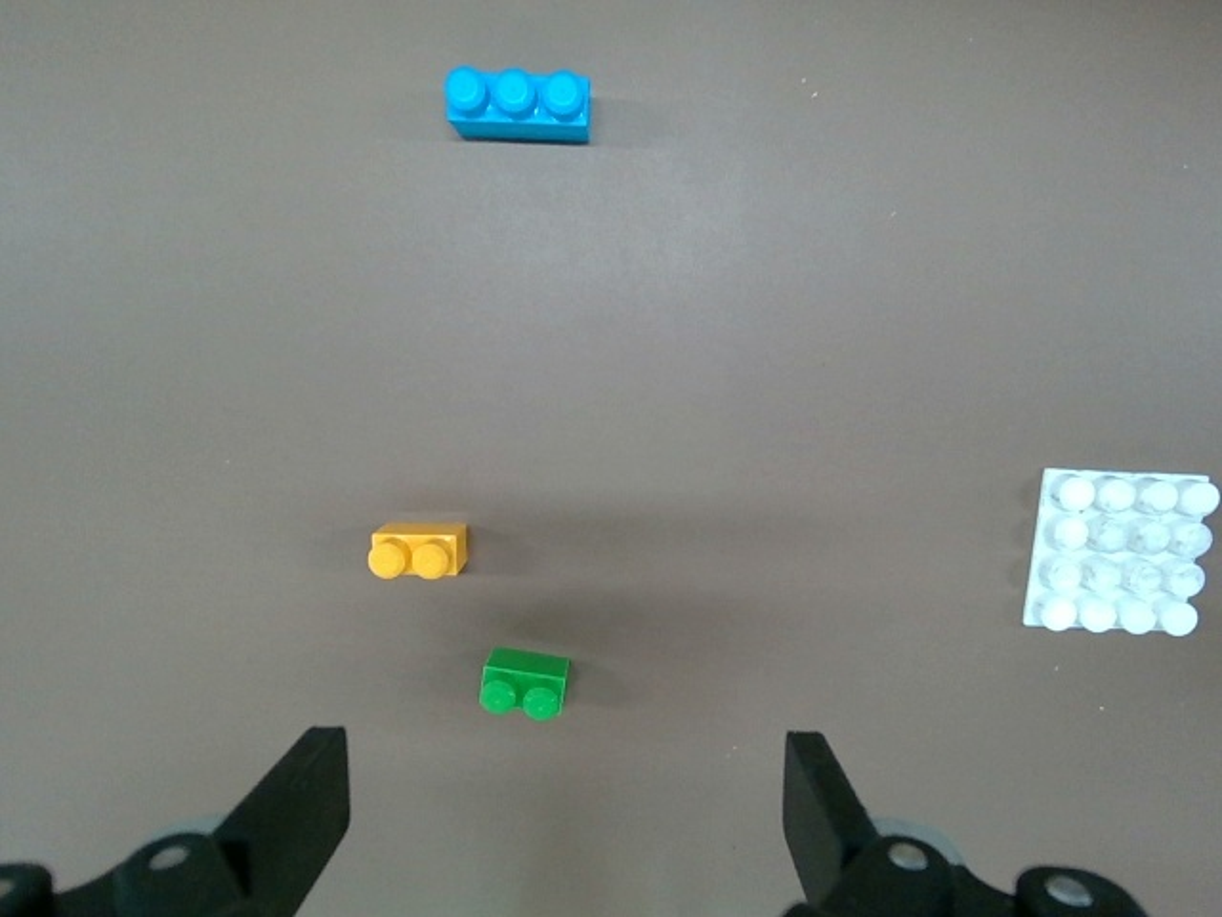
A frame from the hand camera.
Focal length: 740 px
Considering only width, is the small green brick @ (524, 679) narrow enough to pass between fingers opened to 5 inches? (yes/no)
Yes.
Does the yellow block @ (409, 549) need moving right or left to be centred horizontally in the frame?
Right.
the move from the yellow block @ (409, 549) to the small green brick @ (524, 679) in camera left/right, up/down, forward/back?
3.1 inches to the right, then 3.9 inches down, then 0.9 inches forward.
